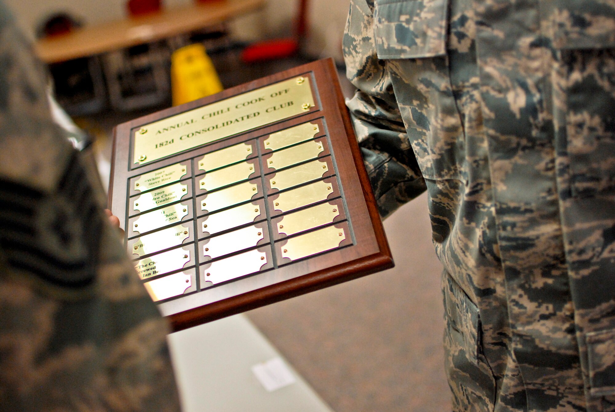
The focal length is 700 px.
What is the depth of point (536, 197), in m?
0.521
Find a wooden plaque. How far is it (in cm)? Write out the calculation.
Position in the image: (246, 197)
Endpoints: (126, 234), (362, 162)
Size in the image = √((362 - 126)² + (234 - 162)²) = 247 px
Actual size ≈ 24.0 cm
Depth = focal length × actual size / size in the image = 700 × 24.0 / 247 = 68.0 cm
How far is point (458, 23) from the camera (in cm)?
52.8
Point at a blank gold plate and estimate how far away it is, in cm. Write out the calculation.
Position in the image: (235, 267)
Endpoints: (202, 277), (266, 256)
Size in the image = √((266 - 202)² + (277 - 256)²) = 67 px
Actual size ≈ 6.1 cm
Depth = focal length × actual size / size in the image = 700 × 6.1 / 67 = 63.7 cm
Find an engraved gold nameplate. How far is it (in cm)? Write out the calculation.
Position in the image: (221, 120)
Endpoints: (134, 148), (311, 90)
Size in the image = √((311 - 134)² + (148 - 90)²) = 186 px
Actual size ≈ 20.2 cm
Depth = focal length × actual size / size in the image = 700 × 20.2 / 186 = 76.0 cm
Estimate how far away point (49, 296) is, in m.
0.382
